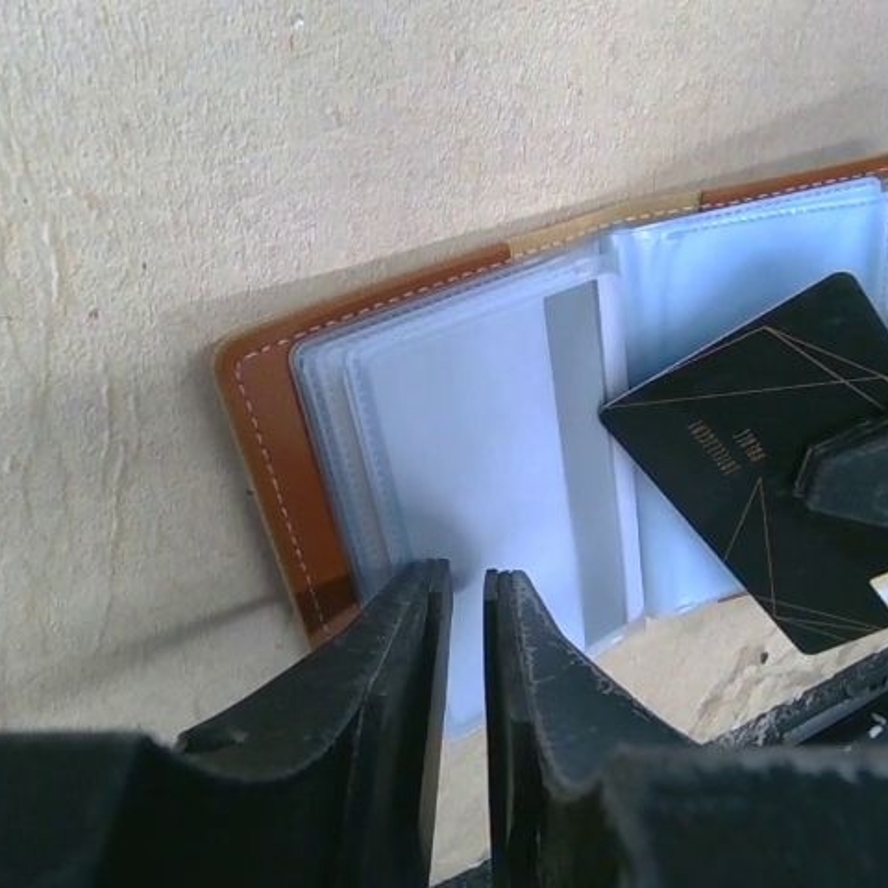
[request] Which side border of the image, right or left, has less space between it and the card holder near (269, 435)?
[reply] Left.
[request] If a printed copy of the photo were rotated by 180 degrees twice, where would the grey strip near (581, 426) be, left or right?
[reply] Right.
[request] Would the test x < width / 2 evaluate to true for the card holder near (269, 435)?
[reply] Yes.
